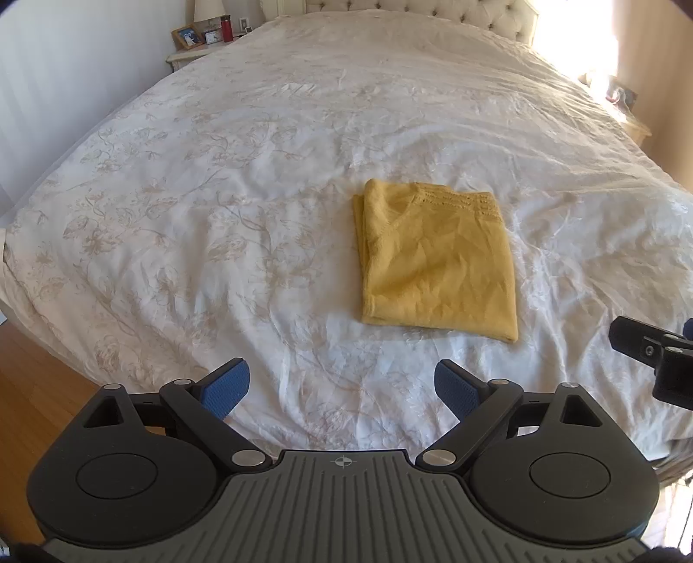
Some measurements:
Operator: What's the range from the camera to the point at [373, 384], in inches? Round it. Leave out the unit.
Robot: 12
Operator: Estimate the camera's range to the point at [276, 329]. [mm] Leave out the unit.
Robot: 345
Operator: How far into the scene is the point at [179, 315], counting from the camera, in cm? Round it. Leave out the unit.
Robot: 36
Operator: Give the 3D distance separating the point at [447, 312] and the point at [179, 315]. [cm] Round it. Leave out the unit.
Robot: 31
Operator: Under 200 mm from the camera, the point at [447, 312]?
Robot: No
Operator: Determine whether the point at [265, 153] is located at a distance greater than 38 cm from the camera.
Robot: Yes
